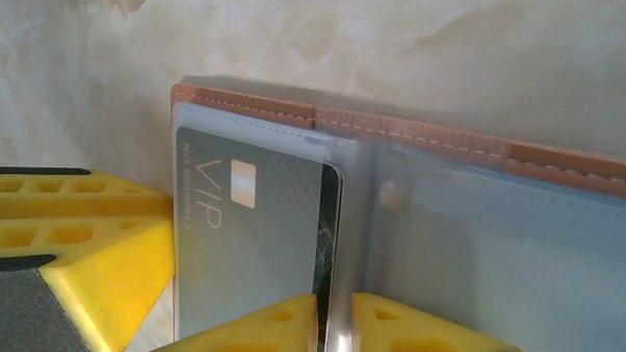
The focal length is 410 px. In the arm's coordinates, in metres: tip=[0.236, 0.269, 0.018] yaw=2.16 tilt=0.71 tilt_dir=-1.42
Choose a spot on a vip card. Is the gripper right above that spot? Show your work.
Vip card: pixel (255, 237)
Where the gripper would land: (335, 313)
Gap right in the image ≈ -0.022 m
Gap up in the image ≈ 0.014 m
Image right, in the arm's axes = (cos(yaw), sin(yaw)) = (cos(2.16), sin(2.16)) = (-0.556, 0.831)
Image up, in the arm's axes = (-sin(yaw), cos(yaw)) = (-0.831, -0.556)
Move = gap right × image right + gap up × image up = -0.022 × (-0.556, 0.831) + 0.014 × (-0.831, -0.556) = (0.001, -0.026) m
Target = tip + move = (0.236, 0.269) + (0.001, -0.026) = (0.237, 0.243) m
Distance to move = √(0.001² + (-0.026)²) = 0.026 m
Lined up (within 0.02 m)? 0.026 ≥ 0.02, so no
